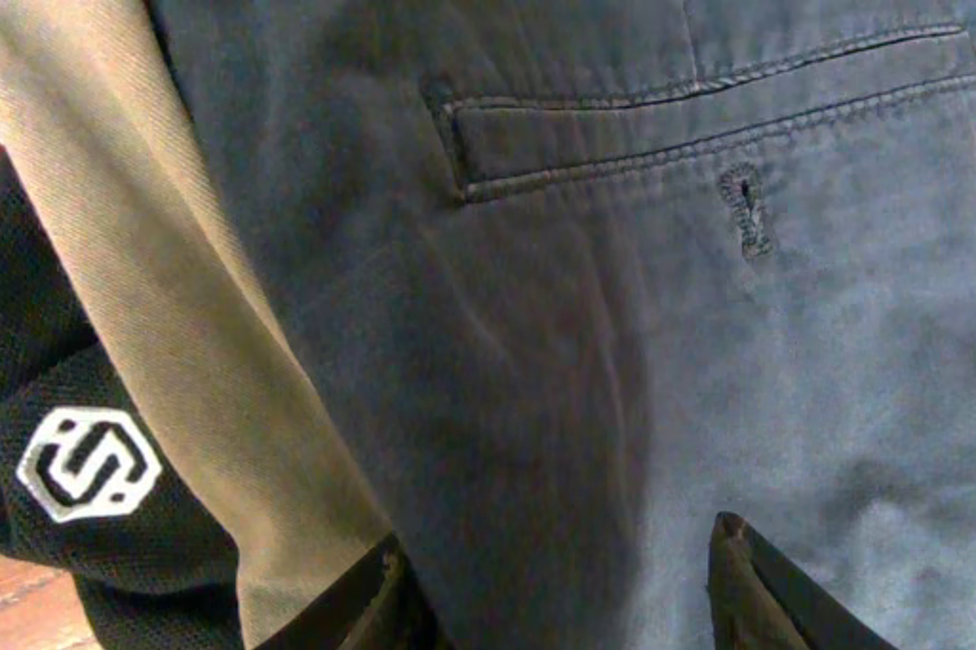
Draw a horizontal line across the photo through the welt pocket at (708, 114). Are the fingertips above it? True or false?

False

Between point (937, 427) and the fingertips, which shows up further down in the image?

The fingertips

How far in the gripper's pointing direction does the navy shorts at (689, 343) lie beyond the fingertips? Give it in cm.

Approximately 4 cm

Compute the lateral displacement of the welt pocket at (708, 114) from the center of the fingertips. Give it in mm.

28 mm to the right

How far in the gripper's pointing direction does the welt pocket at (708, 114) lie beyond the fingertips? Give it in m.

Approximately 0.06 m

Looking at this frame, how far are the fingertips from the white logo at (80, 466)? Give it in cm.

Approximately 8 cm

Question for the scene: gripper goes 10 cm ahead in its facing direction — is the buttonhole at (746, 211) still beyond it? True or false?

False

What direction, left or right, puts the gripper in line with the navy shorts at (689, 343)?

Right

